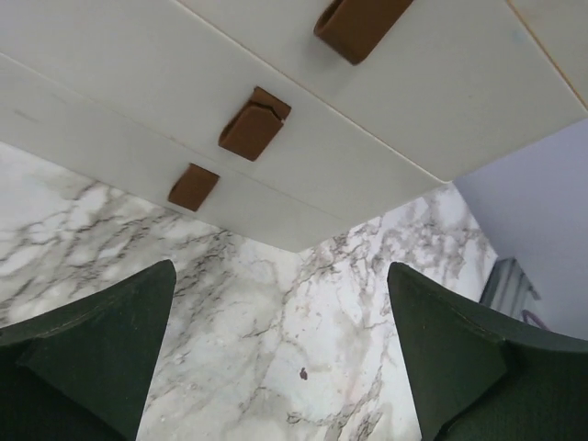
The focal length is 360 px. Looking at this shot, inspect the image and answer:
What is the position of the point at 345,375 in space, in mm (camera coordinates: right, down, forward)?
(44, 134, 320)

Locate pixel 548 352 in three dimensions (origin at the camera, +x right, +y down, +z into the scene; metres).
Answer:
(0.040, 0.020, 0.057)

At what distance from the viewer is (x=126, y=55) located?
0.148 metres

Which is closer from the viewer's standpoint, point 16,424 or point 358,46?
point 16,424

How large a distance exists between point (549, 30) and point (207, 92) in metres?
0.134

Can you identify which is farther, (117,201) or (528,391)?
(117,201)

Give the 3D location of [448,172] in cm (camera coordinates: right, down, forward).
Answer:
(8.3, -2.9, 19.6)

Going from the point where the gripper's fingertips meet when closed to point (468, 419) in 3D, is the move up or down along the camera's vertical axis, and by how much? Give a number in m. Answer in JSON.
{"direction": "down", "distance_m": 0.026}

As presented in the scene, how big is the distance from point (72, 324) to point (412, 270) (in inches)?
4.22

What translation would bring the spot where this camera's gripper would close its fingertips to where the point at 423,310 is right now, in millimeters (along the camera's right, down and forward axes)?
(46, 8, -38)

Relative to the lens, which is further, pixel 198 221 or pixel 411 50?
pixel 198 221

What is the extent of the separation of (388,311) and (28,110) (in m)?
0.347

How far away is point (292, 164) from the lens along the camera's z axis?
7.89 inches

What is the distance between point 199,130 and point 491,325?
0.504 feet

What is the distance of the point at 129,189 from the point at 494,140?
8.87 inches

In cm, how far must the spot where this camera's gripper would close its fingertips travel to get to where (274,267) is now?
16.4

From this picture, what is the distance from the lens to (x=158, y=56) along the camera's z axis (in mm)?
146

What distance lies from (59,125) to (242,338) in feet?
0.594

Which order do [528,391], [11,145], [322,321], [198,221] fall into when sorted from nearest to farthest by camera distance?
[528,391]
[11,145]
[198,221]
[322,321]

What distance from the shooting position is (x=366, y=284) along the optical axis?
379 millimetres

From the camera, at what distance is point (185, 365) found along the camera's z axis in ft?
0.780

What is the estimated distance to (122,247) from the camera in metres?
0.238

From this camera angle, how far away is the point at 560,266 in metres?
0.599

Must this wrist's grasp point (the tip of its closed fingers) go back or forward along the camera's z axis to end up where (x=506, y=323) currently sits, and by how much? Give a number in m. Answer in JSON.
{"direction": "back", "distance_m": 0.065}

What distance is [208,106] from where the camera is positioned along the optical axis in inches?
6.54

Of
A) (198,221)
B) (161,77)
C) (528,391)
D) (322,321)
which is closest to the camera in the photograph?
(528,391)

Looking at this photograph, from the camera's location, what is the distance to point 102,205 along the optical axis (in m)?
0.239
